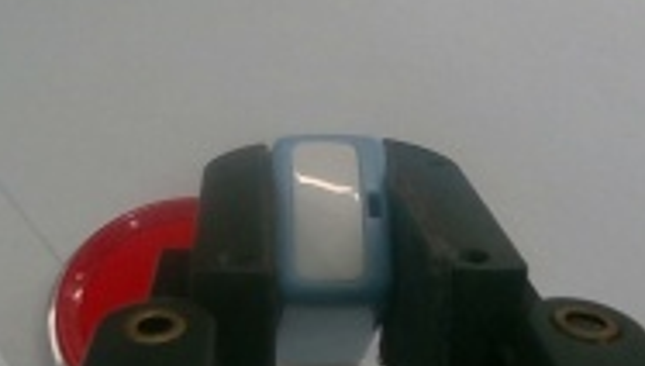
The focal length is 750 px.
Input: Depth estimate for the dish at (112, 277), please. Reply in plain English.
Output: 21 cm or so.
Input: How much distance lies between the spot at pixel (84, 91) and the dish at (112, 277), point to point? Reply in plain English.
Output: About 10 cm.
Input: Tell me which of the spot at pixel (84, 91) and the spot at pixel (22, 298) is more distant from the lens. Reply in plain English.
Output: The farther one is the spot at pixel (84, 91).
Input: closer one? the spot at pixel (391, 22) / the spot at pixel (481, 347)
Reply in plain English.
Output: The spot at pixel (481, 347), it seems.
